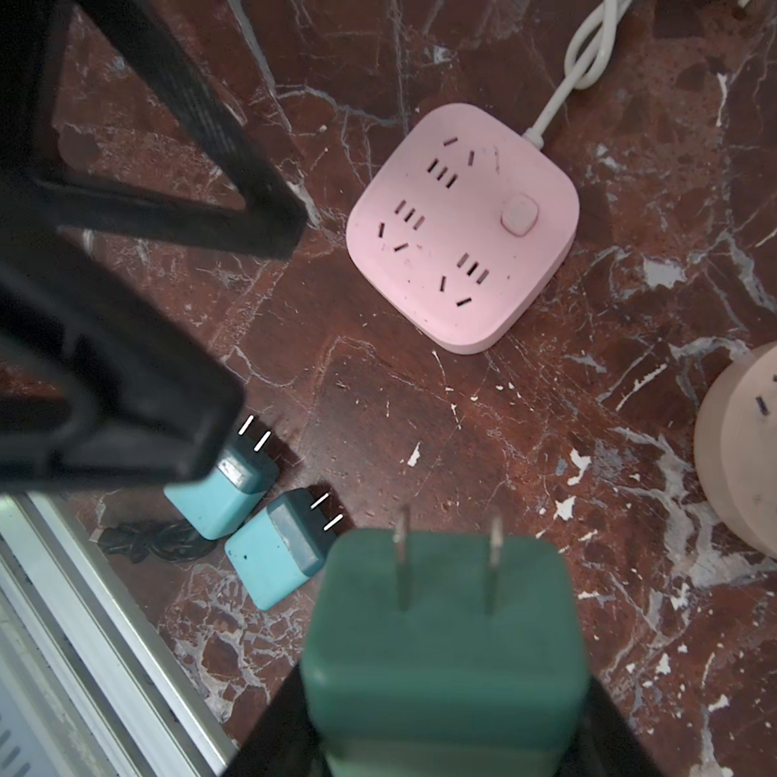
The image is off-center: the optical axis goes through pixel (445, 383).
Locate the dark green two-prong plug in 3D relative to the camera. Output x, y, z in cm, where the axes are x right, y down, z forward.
0.1, 3.3, 6.2
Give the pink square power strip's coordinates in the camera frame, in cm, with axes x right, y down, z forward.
1.3, -7.7, 21.7
